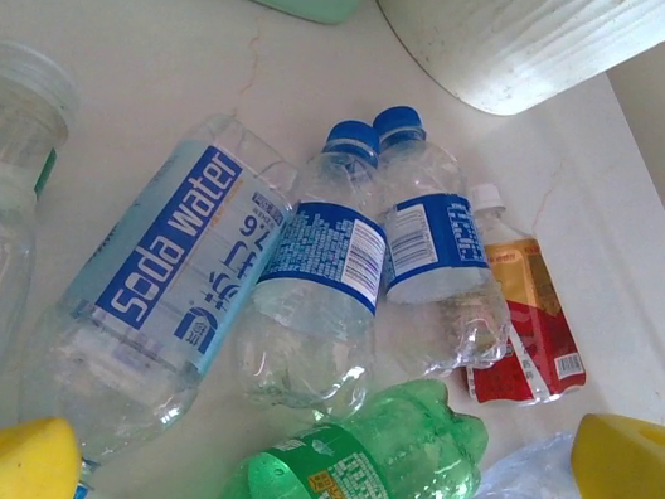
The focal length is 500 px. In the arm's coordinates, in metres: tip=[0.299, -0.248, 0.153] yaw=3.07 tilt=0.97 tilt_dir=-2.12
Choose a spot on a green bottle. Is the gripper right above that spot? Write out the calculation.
Green bottle: pixel (353, 478)
Where the gripper would land: (138, 447)
Offset right in the picture: about 0.065 m
Offset up in the picture: about -0.010 m
Picture right, in the arm's axes = (cos(yaw), sin(yaw)) = (cos(3.07), sin(3.07)) = (-0.997, 0.072)
Picture up, in the arm's axes = (-sin(yaw), cos(yaw)) = (-0.072, -0.997)
Move = offset right * picture right + offset up * picture up = 0.065 * (-0.997, 0.072) + (-0.010) * (-0.072, -0.997) = (-0.064, 0.015) m
Target = tip + move = (0.299, -0.248) + (-0.064, 0.015) = (0.235, -0.233) m
Length of the move = sqrt((-0.064)^2 + 0.015^2) = 0.066 m
Lined up (within 0.02 m)? 0.066 >= 0.02, so no
